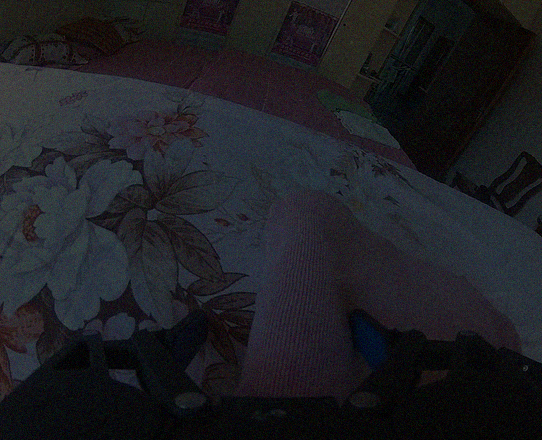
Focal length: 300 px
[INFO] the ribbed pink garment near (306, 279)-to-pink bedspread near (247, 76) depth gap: 110 centimetres
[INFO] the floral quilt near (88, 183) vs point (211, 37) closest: the floral quilt near (88, 183)
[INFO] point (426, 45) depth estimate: 387 centimetres
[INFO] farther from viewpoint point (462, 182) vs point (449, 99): point (449, 99)
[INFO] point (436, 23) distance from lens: 364 centimetres
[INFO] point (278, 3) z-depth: 177 centimetres
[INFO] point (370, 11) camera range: 180 centimetres
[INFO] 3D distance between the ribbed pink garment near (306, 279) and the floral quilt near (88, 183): 17 centimetres
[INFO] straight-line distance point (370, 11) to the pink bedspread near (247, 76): 145 centimetres
